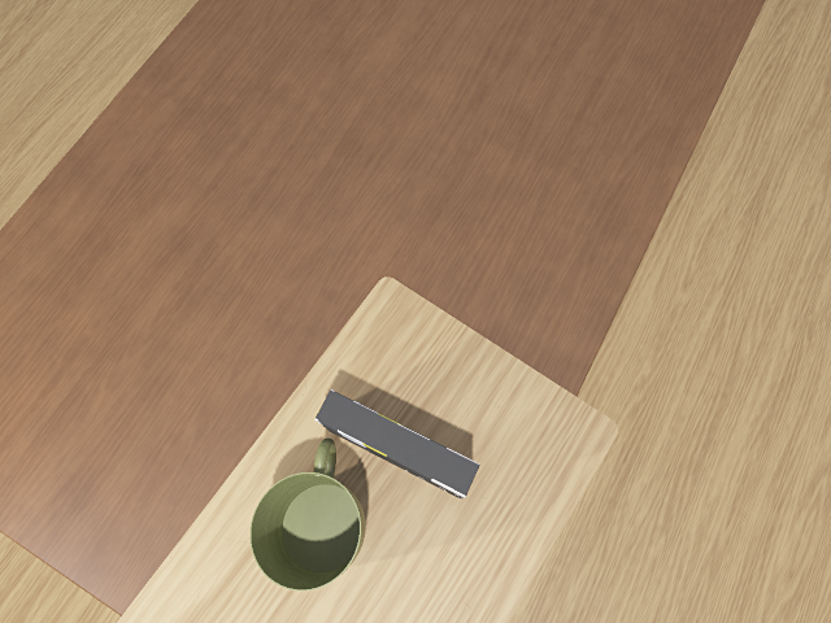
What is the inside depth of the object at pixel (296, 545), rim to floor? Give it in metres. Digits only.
0.088
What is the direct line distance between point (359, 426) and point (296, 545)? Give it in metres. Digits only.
0.143
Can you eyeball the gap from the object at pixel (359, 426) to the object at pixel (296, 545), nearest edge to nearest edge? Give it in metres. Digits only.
0.007
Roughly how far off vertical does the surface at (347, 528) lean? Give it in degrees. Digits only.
90
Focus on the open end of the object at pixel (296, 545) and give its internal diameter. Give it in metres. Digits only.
0.089
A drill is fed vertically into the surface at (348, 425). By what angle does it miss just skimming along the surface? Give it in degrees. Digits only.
90
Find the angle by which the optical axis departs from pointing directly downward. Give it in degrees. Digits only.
19
